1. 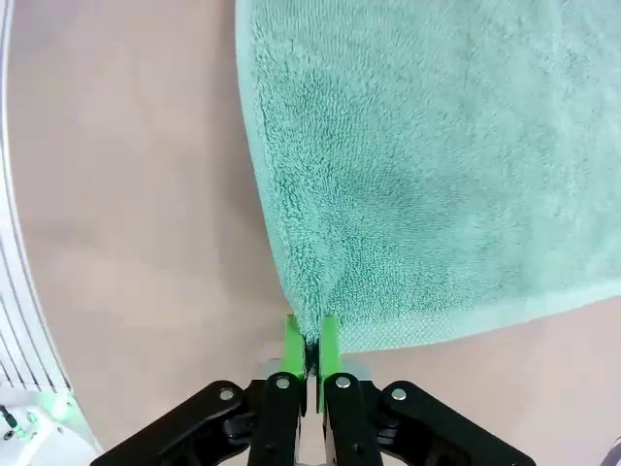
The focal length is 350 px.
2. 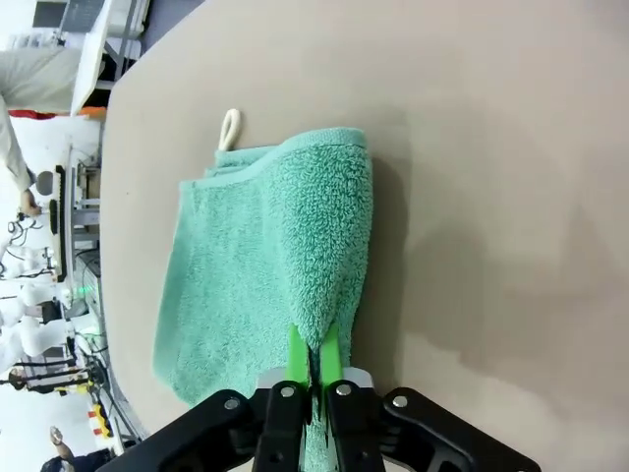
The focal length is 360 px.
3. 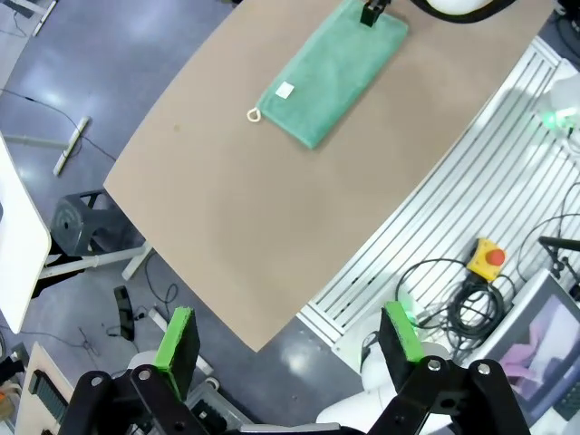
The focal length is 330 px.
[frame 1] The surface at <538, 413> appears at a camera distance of 0.232 m.
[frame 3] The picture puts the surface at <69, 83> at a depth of 1.922 m.
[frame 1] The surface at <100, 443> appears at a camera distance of 0.196 m.
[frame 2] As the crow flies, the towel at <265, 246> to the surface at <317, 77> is 0.101 m.
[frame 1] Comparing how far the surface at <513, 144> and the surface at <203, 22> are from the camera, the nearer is the surface at <203, 22>.
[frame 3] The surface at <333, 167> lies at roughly 0.656 m from the camera.
